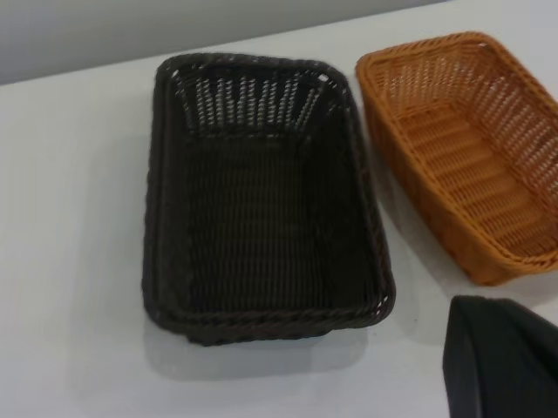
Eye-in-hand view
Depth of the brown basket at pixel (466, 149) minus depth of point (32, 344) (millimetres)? 185 mm.
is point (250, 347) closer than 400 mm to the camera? No.
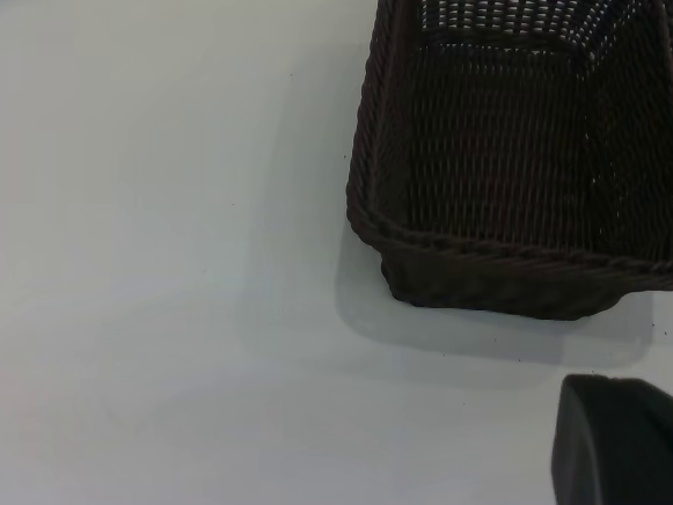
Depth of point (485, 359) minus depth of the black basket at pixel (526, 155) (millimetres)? -82 mm.
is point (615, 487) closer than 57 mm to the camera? No.
